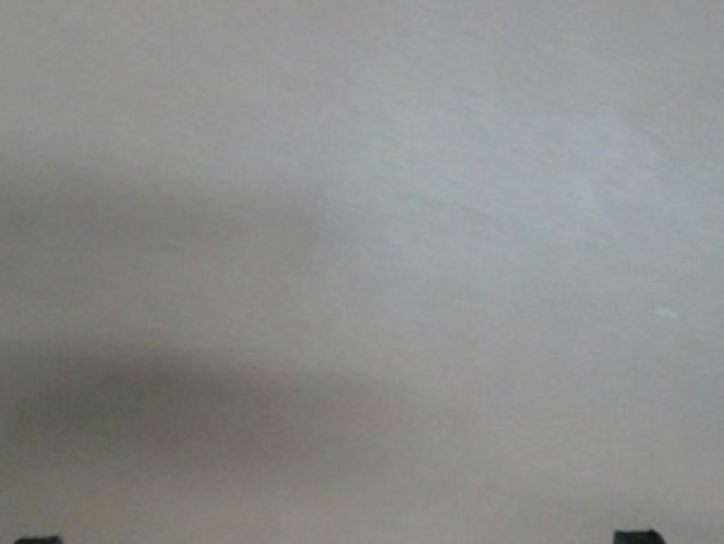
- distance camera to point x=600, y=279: 32.9 centimetres
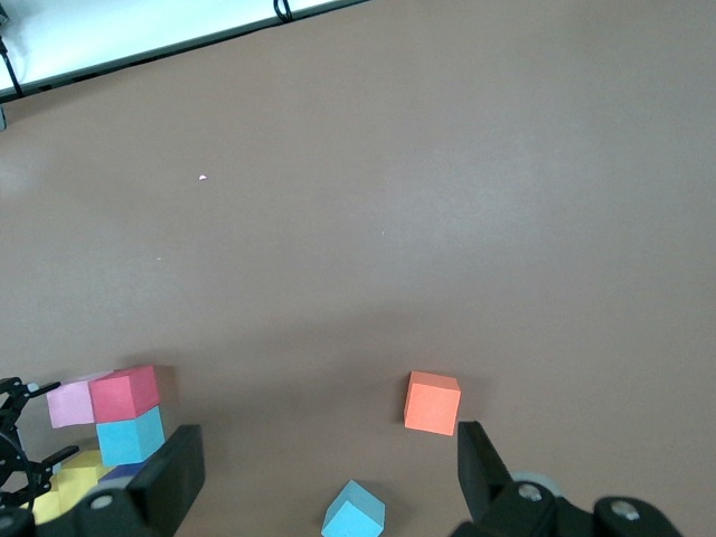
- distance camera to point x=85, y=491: 60.4 centimetres
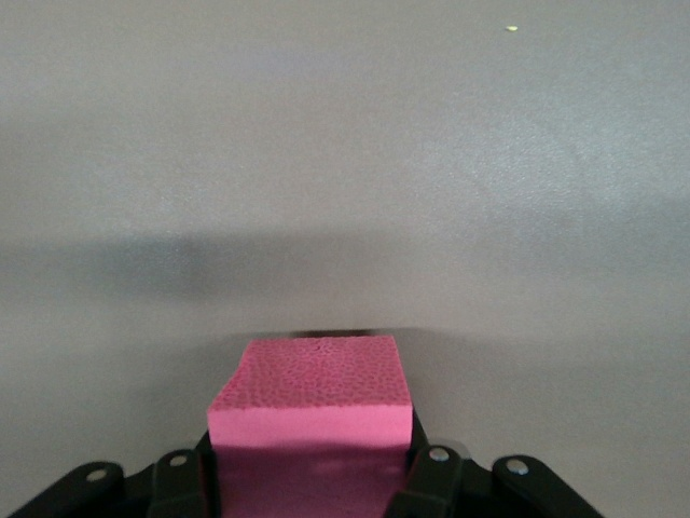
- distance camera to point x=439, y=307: 18.7 centimetres
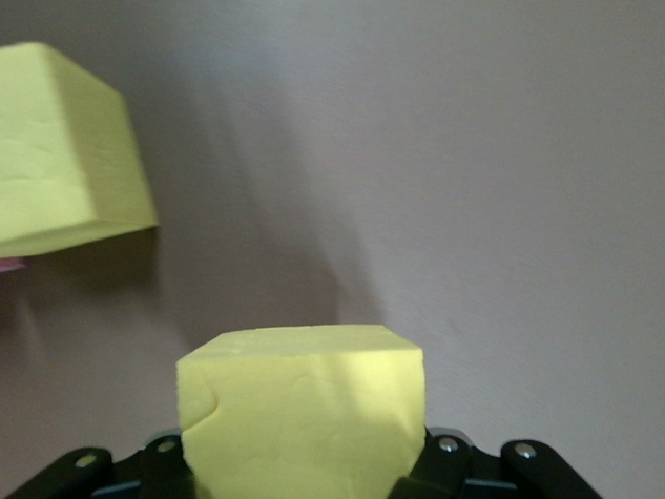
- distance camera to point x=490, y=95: 20.1 centimetres
